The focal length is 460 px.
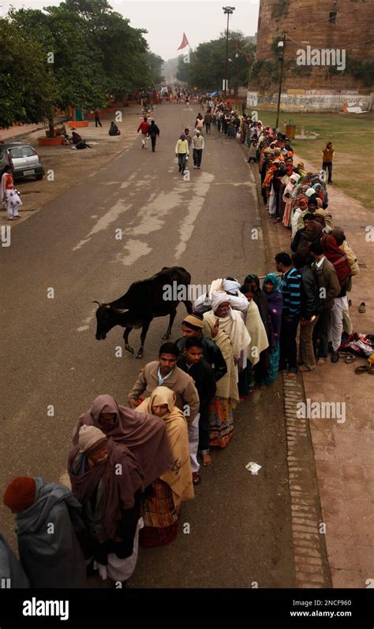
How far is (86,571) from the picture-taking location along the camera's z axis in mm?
3438

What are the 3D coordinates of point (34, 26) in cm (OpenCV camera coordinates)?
(-786, -1485, 2355)

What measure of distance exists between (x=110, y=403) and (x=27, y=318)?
4868mm

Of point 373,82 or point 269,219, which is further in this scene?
point 373,82

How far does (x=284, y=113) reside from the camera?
48250mm

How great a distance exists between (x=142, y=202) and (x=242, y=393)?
33.7 feet

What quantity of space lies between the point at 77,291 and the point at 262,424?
4.68 m

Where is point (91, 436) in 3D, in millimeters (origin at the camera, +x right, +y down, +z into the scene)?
(-632, 811, 3041)

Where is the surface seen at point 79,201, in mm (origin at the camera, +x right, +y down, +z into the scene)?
(-3482, -3660, 14781)

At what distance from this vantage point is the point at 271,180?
12.7 metres

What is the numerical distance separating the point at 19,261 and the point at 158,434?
7765mm

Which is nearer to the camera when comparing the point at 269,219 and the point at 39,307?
the point at 39,307

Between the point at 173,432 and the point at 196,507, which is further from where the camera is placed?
the point at 196,507

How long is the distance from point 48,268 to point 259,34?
5371 centimetres

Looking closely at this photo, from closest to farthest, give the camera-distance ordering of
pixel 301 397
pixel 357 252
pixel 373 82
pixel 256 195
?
pixel 301 397 < pixel 357 252 < pixel 256 195 < pixel 373 82

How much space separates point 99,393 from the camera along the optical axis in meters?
5.73

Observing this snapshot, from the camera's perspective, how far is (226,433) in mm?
4824

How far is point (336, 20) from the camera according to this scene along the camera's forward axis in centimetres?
4606

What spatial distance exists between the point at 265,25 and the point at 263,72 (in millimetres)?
4719

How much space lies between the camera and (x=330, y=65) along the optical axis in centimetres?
4800

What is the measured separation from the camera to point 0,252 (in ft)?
34.7

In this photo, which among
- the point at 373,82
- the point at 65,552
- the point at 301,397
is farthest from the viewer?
the point at 373,82

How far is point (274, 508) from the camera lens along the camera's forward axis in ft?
13.8
